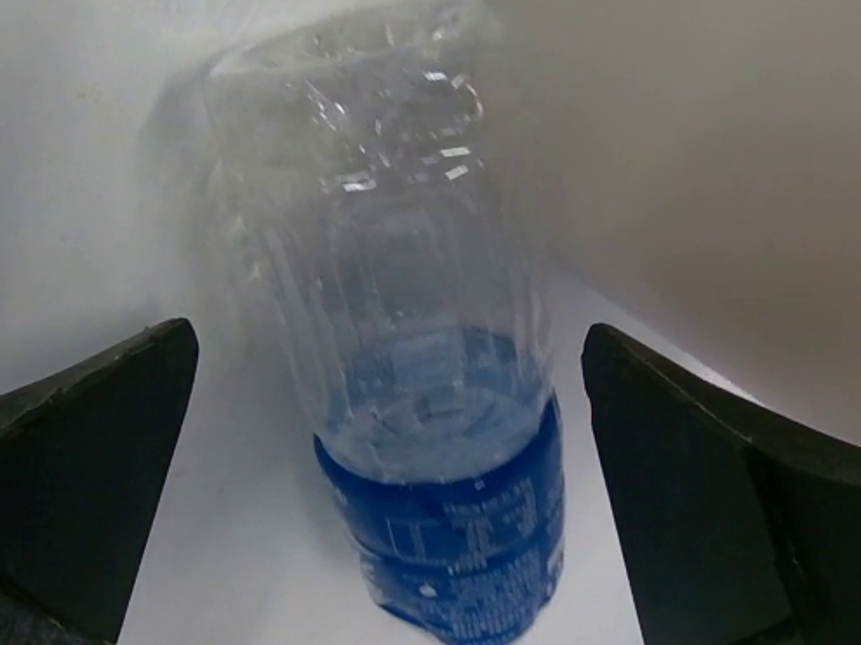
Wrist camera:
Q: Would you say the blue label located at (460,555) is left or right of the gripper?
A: right
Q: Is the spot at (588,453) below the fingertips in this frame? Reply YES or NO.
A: YES
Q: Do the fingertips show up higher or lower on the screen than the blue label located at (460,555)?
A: higher
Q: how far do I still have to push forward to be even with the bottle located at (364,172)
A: 4.8 centimetres
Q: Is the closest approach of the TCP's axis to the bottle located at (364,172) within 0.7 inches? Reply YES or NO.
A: YES
